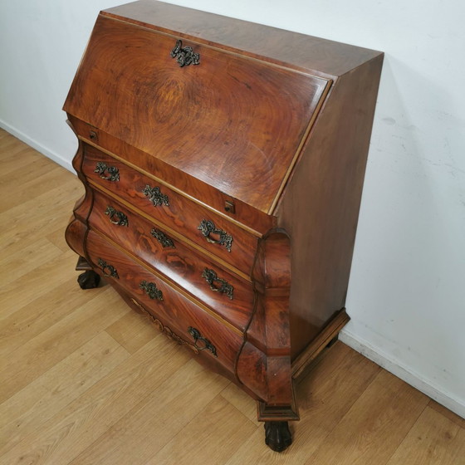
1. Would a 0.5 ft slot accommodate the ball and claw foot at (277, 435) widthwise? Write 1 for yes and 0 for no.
1
